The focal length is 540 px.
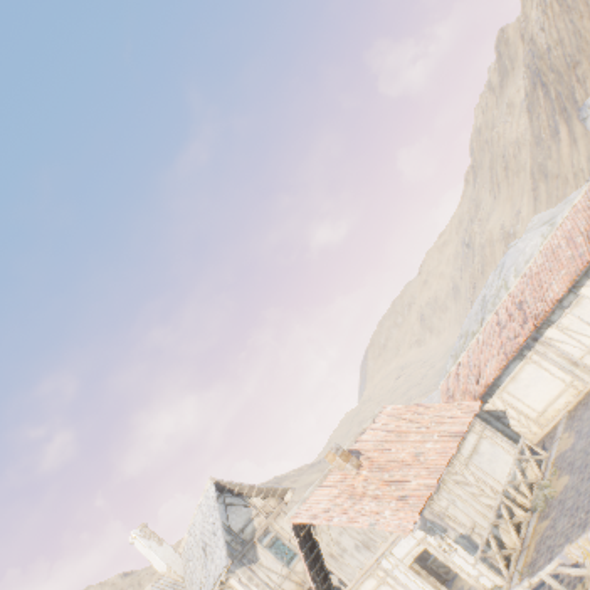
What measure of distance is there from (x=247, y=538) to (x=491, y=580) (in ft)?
35.2

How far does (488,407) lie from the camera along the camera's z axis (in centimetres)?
2319

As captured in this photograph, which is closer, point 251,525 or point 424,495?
point 424,495

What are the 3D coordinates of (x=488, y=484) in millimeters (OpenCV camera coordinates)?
(6292, 6281, 17238)

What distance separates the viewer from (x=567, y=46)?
59.3 meters

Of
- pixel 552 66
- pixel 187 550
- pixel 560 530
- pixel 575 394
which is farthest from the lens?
pixel 552 66

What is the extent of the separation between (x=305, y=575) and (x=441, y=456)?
8536 millimetres

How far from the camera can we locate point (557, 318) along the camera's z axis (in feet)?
67.6

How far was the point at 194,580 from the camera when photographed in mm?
23480

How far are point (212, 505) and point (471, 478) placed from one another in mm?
10888

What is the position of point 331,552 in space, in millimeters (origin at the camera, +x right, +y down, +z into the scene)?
(1239, 8794, 17581)

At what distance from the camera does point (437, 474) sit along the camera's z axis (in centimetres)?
1675

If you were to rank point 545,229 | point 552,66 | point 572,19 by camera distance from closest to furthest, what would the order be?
point 545,229 → point 572,19 → point 552,66

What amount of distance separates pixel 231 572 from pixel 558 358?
1547cm

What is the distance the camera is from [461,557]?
49.1 ft

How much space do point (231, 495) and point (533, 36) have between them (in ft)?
224

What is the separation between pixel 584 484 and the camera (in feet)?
47.7

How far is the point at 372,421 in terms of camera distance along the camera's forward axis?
2201cm

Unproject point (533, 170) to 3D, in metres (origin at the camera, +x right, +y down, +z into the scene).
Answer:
(34.36, -17.44, 80.47)

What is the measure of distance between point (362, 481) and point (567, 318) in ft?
32.6

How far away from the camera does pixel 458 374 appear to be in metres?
25.8

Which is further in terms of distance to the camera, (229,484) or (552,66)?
(552,66)

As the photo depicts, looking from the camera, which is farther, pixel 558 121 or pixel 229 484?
pixel 558 121
